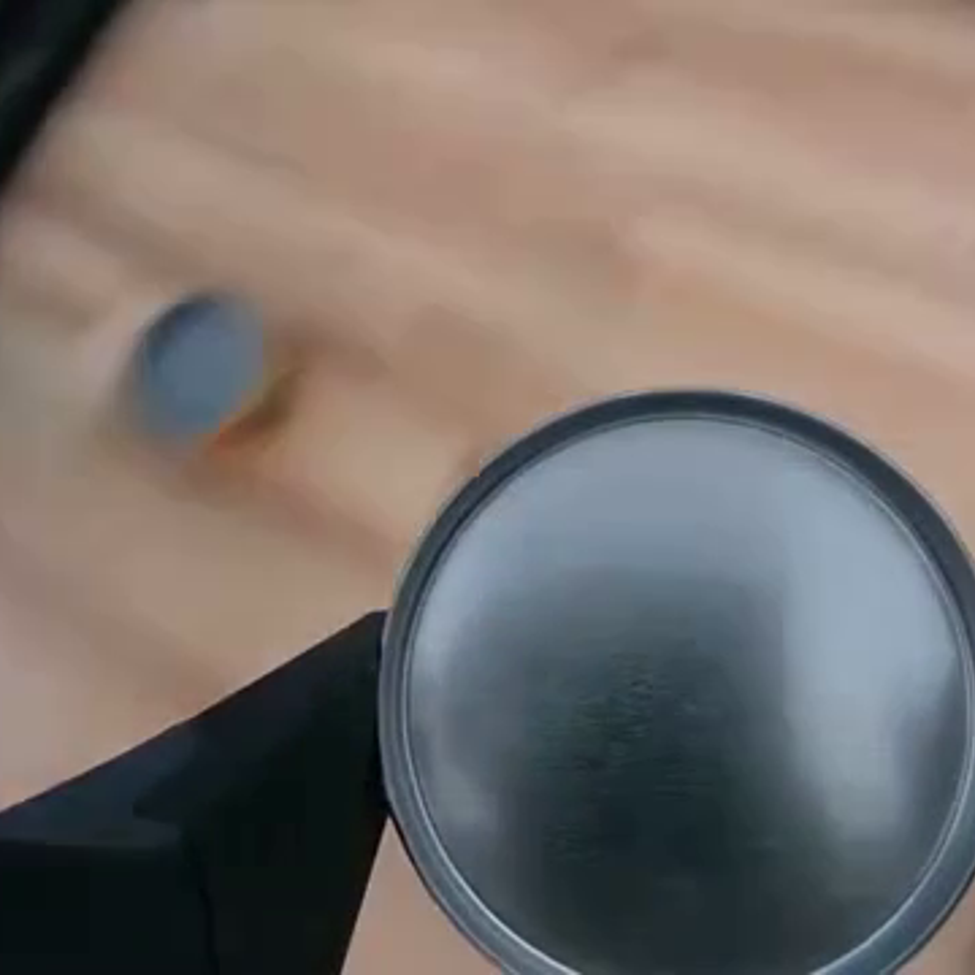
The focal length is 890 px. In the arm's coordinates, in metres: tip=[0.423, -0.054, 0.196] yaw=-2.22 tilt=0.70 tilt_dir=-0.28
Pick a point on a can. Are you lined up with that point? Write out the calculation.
Can: at (689, 719)
Where the gripper would land, going straight down: (689, 645)
Offset right in the picture ≈ 0.000 m
Offset up in the picture ≈ -0.009 m
Picture right, in the arm's axes = (cos(yaw), sin(yaw)) = (cos(-2.22), sin(-2.22)) = (-0.605, -0.797)
Picture up, in the arm's axes = (-sin(yaw), cos(yaw)) = (0.797, -0.605)
Move = offset right · picture right + offset up · picture up = 0.000 · (-0.605, -0.797) + (-0.009) · (0.797, -0.605) = (-0.007, 0.005) m
New position = tip + move = (0.423, -0.054) + (-0.007, 0.005) = (0.416, -0.049) m
Length of the move = √((-0.007)² + 0.005²) = 0.009 m
Lined up (within 0.02 m)? 0.009 < 0.02, so yes
